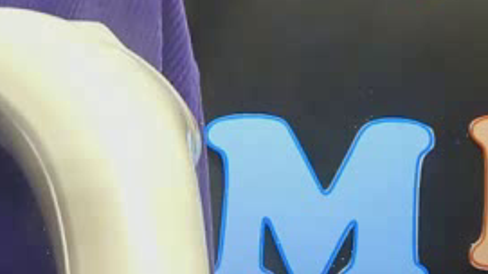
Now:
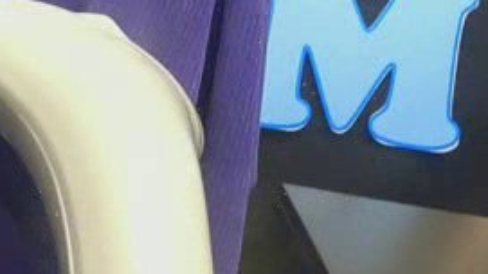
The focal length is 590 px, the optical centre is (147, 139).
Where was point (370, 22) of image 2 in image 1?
[326, 183]
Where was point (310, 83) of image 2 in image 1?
[273, 254]
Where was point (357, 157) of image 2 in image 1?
out of view
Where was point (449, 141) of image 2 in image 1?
out of view
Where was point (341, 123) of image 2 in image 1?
out of view
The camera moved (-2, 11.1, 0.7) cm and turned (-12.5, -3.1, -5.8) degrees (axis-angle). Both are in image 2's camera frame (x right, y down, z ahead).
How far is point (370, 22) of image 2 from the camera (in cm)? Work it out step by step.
Match in image 1: (326, 183)
Lens distortion: too large to triangulate
Estimated depth ≈ 81.1 cm
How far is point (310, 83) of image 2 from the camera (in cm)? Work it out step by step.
Match in image 1: (273, 254)
Lens distortion: too large to triangulate
Estimated depth ≈ 82.0 cm
